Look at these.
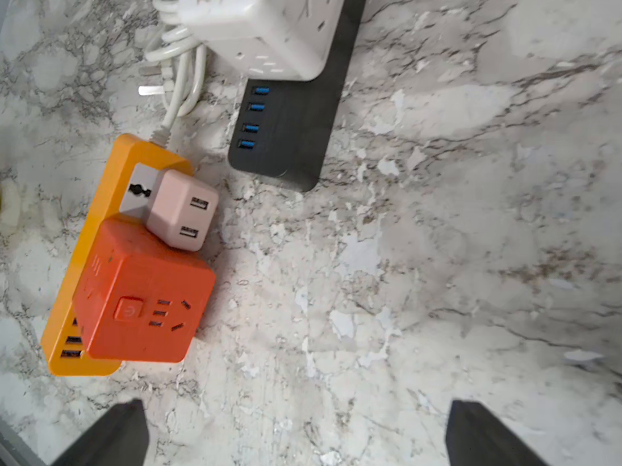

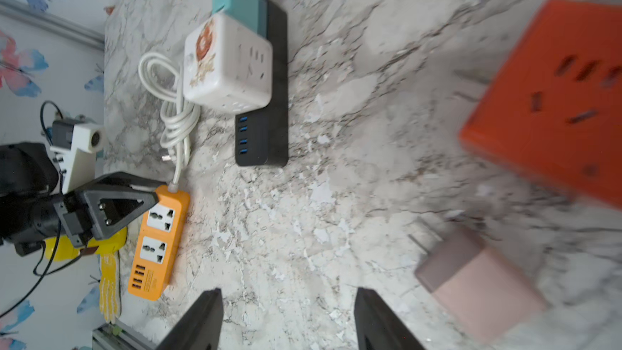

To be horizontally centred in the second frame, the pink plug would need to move left.
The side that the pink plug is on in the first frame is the left.
